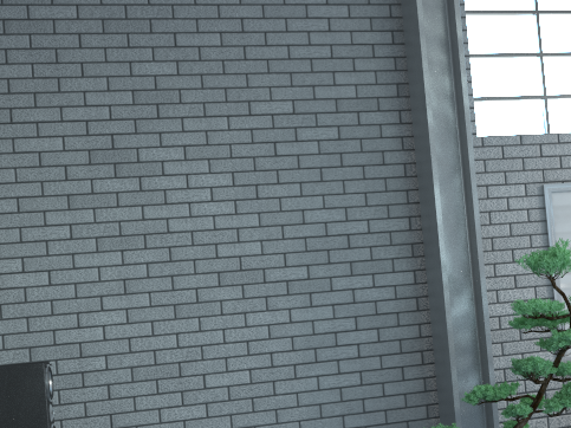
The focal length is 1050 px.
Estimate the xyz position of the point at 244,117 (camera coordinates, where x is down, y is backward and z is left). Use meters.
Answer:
(-0.49, -5.41, 0.21)

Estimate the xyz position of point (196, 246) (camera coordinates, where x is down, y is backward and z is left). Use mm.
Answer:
(165, -5272, 444)

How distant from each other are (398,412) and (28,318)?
1.95m

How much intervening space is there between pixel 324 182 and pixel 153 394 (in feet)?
4.59

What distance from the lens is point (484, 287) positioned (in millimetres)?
5339

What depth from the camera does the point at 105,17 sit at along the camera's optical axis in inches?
208

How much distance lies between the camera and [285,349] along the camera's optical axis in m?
5.34

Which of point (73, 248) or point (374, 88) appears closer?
point (73, 248)

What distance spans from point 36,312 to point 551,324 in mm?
2405

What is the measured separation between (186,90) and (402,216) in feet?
4.31

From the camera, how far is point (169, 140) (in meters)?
5.30

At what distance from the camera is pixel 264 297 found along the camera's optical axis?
17.5 feet

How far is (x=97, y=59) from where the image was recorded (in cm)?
524

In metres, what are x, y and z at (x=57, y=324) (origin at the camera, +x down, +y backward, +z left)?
(0.53, -5.05, 1.10)

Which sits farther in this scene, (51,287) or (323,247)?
(323,247)

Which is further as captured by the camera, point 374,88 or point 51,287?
point 374,88

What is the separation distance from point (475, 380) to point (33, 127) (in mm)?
2554

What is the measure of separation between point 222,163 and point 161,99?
44 centimetres

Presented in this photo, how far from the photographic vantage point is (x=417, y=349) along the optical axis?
553 cm

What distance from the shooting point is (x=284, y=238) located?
5.40 m

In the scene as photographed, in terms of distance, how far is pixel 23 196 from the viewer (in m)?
5.08
